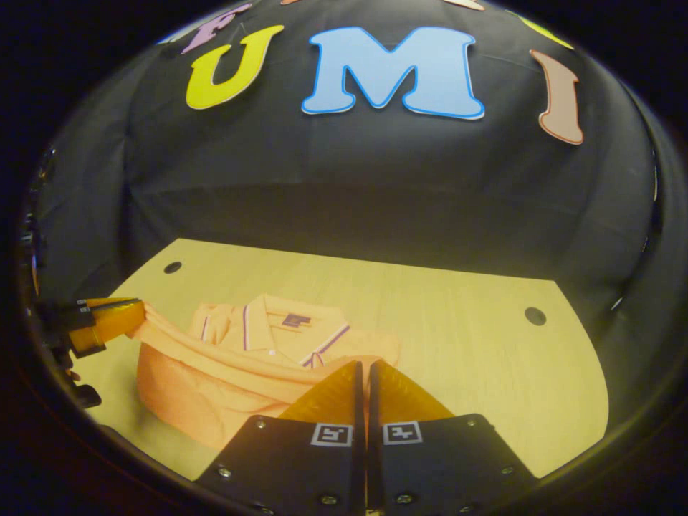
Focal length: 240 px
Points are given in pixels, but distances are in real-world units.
<question>Measure the point at (316, 151) to the point at (433, 304), straight line. Tell me briefly.</question>
<answer>About 40.0 cm.</answer>
<question>Compute the norm of the vector from the point at (440, 118) to the point at (476, 226). Tell me briefly.</question>
<answer>26.0 cm</answer>
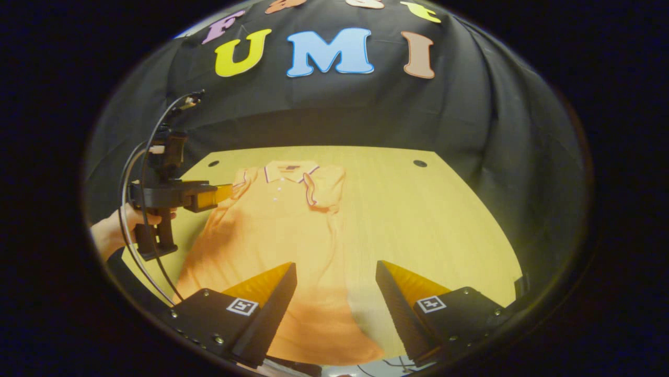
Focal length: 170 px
<question>Measure the point at (358, 102) to the point at (214, 168), straight line. Tell me briefly.</question>
<answer>About 65.5 cm.</answer>
<question>Compute the norm of the vector from the point at (365, 215) to the point at (348, 290). Tell me briefly.</question>
<answer>18.6 cm</answer>
